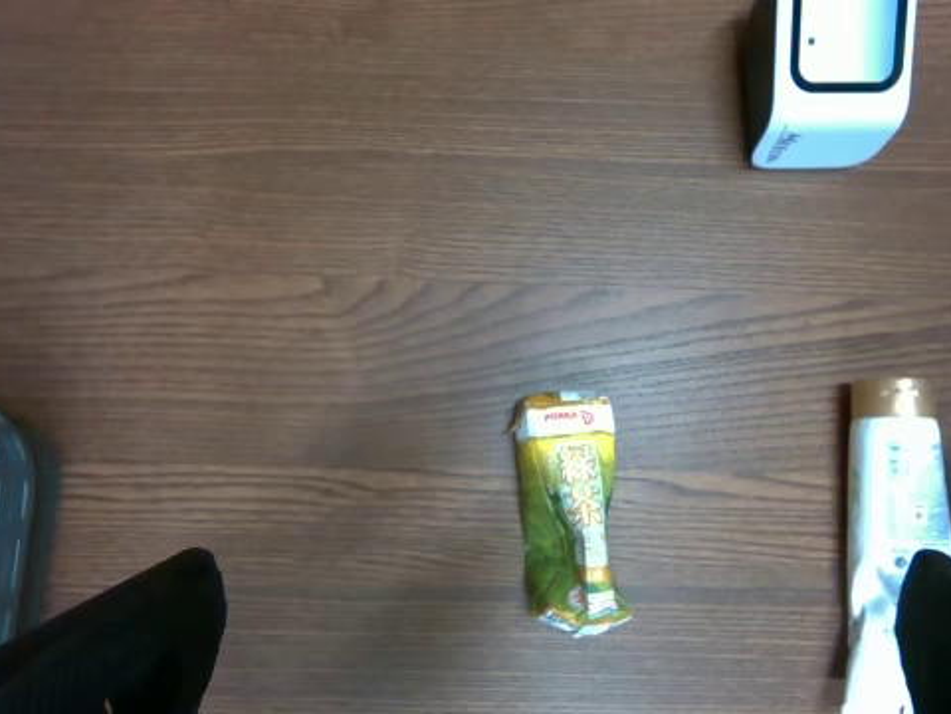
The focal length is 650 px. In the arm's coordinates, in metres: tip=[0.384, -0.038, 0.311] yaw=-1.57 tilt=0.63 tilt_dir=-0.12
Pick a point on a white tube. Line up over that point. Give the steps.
White tube: at (896, 498)
Where the gripper would land: (502, 496)
Gap right in the picture ~ 0.233 m
Gap up in the picture ~ 0.002 m
Picture right, in the arm's axes = (cos(yaw), sin(yaw)) = (cos(-1.57), sin(-1.57)) = (0.001, -1.000)
Picture up, in the arm's axes = (-sin(yaw), cos(yaw)) = (1.000, 0.001)
Move = gap right * picture right + gap up * picture up = 0.233 * (0.001, -1.000) + 0.002 * (1.000, 0.001) = (0.002, -0.233) m
Target = tip + move = (0.384, -0.038) + (0.002, -0.233) = (0.386, -0.271) m
Length of the move = sqrt(0.002**2 + (-0.233)**2) = 0.233 m
Already lined up (within 0.02 m)? 0.233 >= 0.02, so no
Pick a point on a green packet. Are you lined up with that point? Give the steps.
Green packet: at (567, 439)
Where the gripper would land: (502, 496)
Gap right in the picture ~ 0.035 m
Gap up in the picture ~ 0.035 m
Picture right, in the arm's axes = (cos(yaw), sin(yaw)) = (cos(-1.57), sin(-1.57)) = (0.001, -1.000)
Picture up, in the arm's axes = (-sin(yaw), cos(yaw)) = (1.000, 0.001)
Move = gap right * picture right + gap up * picture up = 0.035 * (0.001, -1.000) + 0.035 * (1.000, 0.001) = (0.035, -0.035) m
Target = tip + move = (0.384, -0.038) + (0.035, -0.035) = (0.419, -0.073) m
Length of the move = sqrt(0.035**2 + (-0.035)**2) = 0.049 m
Lined up (within 0.02 m)? 0.049 >= 0.02, so no
